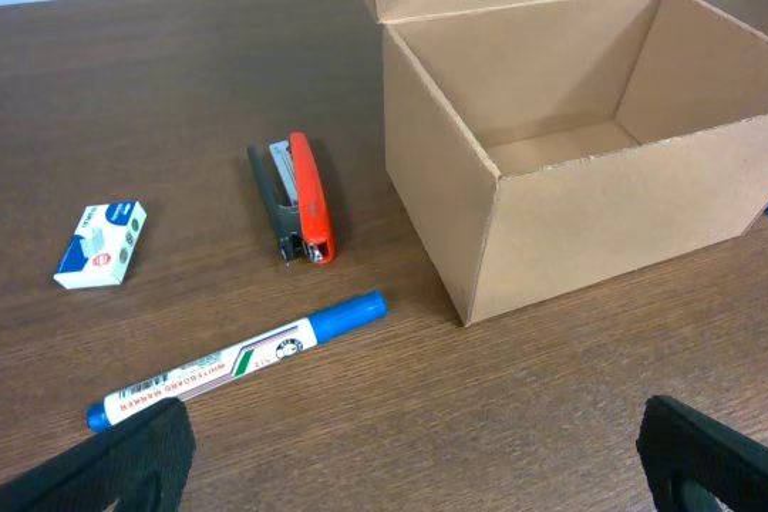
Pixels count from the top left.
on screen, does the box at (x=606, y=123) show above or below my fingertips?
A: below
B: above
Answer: B
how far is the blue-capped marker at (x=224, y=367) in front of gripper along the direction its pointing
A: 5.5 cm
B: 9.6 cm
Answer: B
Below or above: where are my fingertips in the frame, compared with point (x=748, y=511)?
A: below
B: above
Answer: B
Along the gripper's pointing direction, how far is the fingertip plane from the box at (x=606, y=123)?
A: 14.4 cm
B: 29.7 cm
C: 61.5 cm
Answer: B
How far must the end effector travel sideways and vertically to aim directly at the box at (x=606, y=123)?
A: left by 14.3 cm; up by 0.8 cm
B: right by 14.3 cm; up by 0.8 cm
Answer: B
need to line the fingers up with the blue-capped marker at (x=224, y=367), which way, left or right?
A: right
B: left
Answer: B
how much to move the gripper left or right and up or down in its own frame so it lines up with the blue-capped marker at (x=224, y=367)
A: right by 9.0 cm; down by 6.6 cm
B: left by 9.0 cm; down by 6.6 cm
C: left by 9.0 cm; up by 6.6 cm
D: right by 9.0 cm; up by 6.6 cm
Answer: B
